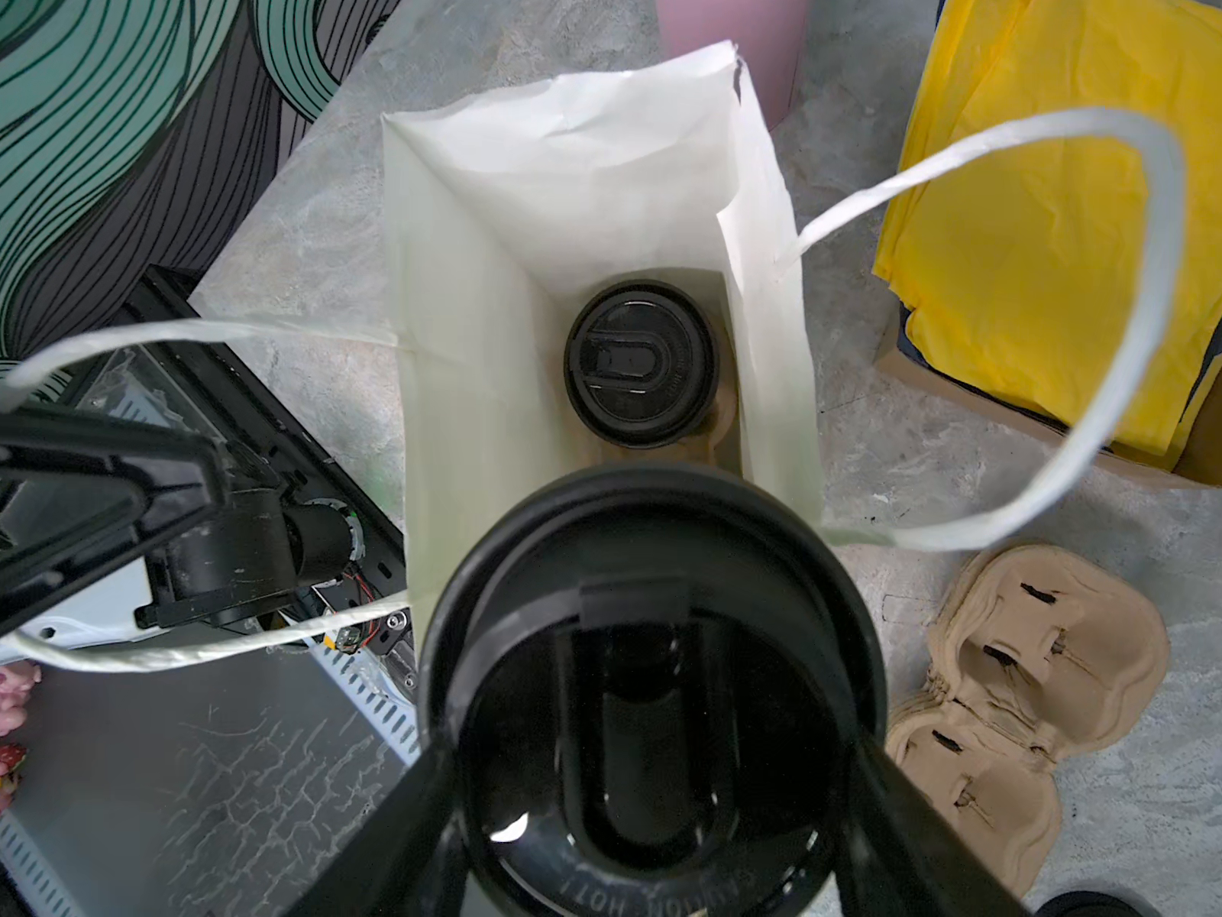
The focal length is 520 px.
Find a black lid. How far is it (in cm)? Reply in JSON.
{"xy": [641, 367], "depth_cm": 27.2}
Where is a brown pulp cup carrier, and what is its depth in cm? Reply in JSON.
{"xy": [1049, 641], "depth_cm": 33.5}
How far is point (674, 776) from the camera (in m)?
0.08
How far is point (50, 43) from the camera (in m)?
0.36
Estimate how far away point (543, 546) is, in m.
0.09
